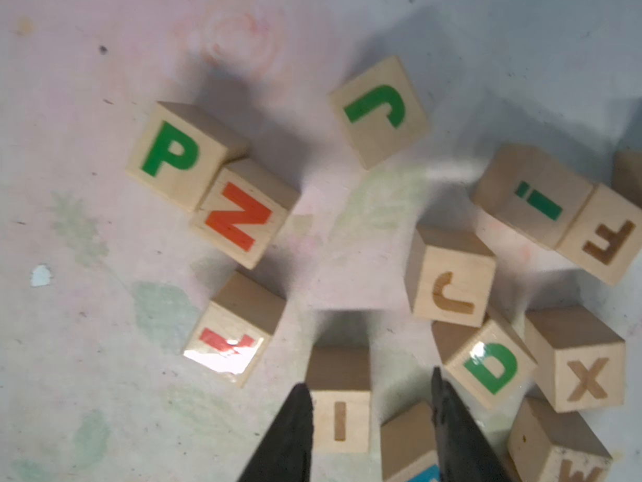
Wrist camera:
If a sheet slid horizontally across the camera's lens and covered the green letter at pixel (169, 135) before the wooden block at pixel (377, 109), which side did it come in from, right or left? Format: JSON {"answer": "left"}
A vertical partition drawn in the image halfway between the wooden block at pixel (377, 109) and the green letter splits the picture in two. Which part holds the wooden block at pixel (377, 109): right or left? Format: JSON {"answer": "right"}
